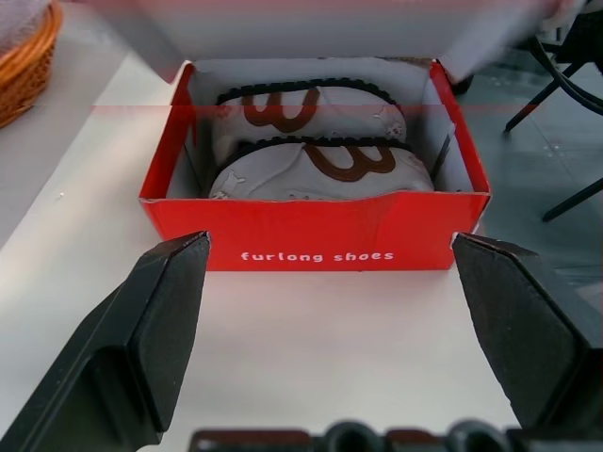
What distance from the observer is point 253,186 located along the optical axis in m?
0.239

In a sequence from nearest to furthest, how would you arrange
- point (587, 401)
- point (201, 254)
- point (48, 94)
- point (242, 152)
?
1. point (587, 401)
2. point (201, 254)
3. point (242, 152)
4. point (48, 94)

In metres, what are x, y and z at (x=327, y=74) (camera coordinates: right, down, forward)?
(0.020, -0.115, 0.282)

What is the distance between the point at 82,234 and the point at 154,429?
0.806 ft

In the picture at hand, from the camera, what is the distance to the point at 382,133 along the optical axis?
27.2cm

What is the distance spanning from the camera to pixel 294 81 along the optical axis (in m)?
0.284

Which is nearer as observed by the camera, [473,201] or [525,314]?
[525,314]

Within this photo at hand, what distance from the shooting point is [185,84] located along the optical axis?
262 mm

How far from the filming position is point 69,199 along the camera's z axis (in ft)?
0.973

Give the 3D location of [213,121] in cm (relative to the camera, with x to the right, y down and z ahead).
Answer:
(-6.4, -7.6, 27.1)

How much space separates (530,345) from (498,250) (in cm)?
2.1

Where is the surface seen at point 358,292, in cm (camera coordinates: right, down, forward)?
(3.4, 4.0, 22.5)

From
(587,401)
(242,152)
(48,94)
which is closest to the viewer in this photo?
(587,401)

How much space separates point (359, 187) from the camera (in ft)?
0.782

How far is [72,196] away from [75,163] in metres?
0.041

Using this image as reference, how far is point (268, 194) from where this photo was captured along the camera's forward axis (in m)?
0.237

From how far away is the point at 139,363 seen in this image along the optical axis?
0.060 metres

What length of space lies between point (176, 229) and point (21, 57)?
0.260m

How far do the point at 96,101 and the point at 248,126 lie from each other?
0.701ft

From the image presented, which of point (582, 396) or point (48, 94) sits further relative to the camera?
point (48, 94)

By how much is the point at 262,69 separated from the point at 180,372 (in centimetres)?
25.2

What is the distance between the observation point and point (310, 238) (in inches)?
8.64

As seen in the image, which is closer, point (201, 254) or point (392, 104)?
point (201, 254)
